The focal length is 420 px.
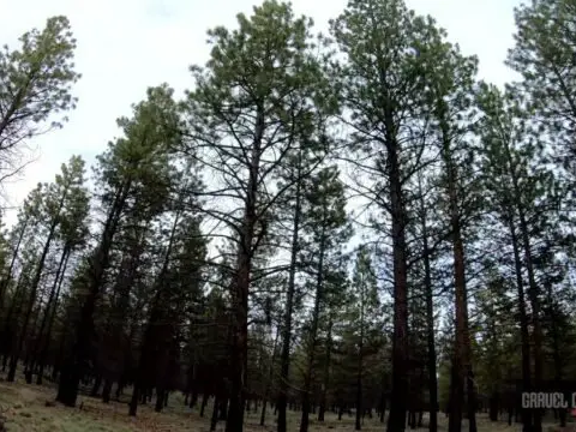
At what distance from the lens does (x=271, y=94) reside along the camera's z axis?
9.23 meters

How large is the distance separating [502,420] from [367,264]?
145 feet

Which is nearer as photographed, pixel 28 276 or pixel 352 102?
pixel 352 102

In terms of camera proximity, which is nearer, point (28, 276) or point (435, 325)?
point (435, 325)

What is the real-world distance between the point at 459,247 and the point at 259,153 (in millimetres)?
6406

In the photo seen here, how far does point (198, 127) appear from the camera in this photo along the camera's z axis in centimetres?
905

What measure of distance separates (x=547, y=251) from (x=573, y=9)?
8.27 metres

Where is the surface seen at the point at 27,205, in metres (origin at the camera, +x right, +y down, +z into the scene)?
(-17.37, -0.69, 26.73)

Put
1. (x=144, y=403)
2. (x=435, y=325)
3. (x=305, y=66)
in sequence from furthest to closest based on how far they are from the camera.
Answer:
(x=144, y=403)
(x=435, y=325)
(x=305, y=66)

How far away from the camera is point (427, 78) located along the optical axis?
9.04 m

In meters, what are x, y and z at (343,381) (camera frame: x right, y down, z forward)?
(5.41, 16.21, 41.81)

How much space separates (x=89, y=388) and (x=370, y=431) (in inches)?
1270

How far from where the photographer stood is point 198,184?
31.3ft

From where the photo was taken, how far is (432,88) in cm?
903

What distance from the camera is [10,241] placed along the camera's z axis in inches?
1217

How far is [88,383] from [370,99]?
58097mm

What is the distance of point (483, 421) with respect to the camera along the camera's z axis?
3996 centimetres

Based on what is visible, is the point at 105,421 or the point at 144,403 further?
the point at 144,403

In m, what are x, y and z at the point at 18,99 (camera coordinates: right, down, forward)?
(-9.97, -4.34, 14.84)

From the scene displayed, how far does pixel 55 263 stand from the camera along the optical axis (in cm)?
3222

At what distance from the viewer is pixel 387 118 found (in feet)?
31.2

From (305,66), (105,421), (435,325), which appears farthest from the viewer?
(435,325)

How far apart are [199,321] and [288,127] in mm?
7564
